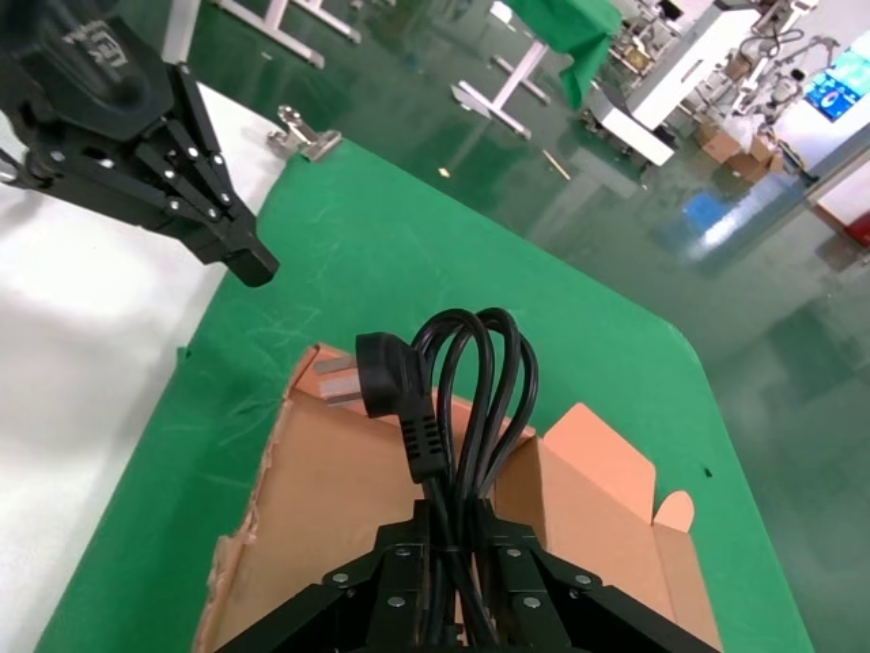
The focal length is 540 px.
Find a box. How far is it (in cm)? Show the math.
Pixel: (714, 142)
Endpoints: (697, 127), (732, 156)
Size in pixels = √((732 - 697)² + (156 - 127)²) = 45 px
Real size ≈ 50.0 cm
Distance = focal length · real size / size in pixels = 540 · 50.0 / 45 = 600.0 cm
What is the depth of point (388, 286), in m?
0.503
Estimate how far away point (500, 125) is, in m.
3.628
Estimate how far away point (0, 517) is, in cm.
26.2
